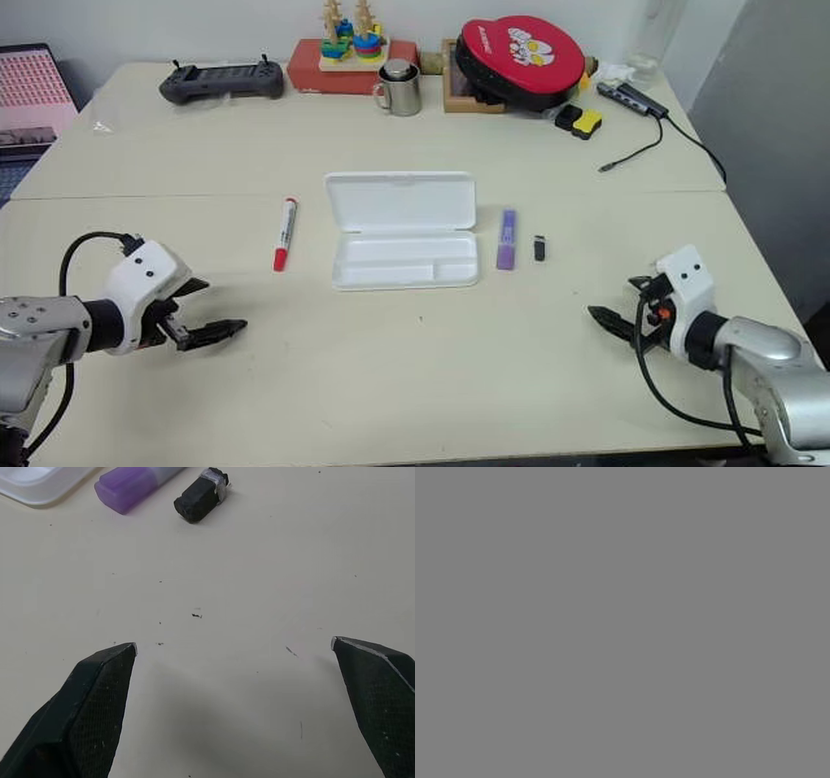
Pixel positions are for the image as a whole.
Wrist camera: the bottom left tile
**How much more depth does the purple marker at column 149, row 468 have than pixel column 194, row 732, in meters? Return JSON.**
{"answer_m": 0.082}

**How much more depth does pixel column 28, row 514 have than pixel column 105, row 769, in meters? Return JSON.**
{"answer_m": 0.127}

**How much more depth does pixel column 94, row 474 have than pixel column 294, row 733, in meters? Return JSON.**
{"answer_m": 0.103}

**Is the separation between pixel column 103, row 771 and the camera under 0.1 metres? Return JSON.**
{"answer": true}

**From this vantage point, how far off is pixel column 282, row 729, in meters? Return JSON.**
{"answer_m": 0.115}

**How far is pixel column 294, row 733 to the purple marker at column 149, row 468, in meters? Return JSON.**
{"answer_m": 0.183}

